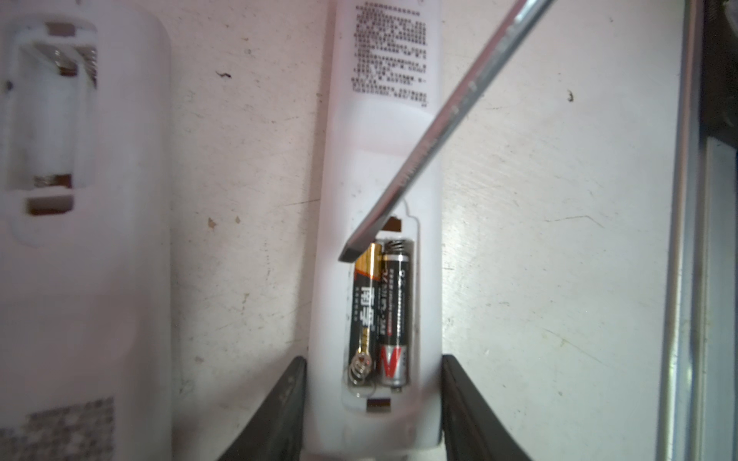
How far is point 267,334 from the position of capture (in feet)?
0.321

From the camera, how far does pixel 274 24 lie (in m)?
0.119

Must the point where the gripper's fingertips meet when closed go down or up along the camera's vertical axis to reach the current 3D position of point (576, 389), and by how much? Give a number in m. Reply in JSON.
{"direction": "down", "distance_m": 0.018}

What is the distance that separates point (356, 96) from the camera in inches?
3.90

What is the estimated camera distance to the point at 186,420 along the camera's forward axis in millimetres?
89

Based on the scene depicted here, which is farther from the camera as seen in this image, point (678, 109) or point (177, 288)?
point (678, 109)

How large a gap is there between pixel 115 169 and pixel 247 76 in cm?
5.9

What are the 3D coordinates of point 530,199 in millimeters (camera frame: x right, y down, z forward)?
(79, -13, 129)

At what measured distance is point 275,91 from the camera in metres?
0.113

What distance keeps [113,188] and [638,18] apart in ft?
0.959

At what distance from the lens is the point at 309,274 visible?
0.342 feet

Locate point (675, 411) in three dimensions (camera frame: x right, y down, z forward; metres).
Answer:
(0.146, 0.083, 0.124)

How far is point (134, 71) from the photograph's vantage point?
0.091 m

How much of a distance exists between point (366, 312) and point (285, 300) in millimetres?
34

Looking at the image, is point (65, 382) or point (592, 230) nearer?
point (65, 382)

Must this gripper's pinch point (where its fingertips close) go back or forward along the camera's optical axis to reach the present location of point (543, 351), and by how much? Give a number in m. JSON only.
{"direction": "forward", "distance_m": 0.023}

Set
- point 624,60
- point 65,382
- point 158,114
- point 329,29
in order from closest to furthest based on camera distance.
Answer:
point 65,382
point 158,114
point 329,29
point 624,60

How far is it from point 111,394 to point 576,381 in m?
0.174

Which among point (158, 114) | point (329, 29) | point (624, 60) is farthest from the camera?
point (624, 60)

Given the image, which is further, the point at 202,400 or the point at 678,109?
the point at 678,109

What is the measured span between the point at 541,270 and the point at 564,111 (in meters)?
0.086

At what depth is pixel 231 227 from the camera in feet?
0.328

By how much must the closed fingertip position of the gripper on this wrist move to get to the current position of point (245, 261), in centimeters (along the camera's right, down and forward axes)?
(-4.8, -3.8, 0.5)

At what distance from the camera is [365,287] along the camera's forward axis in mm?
90

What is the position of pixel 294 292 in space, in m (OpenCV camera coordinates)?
(-0.030, 0.024, 0.102)

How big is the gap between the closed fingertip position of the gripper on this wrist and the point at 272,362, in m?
0.037
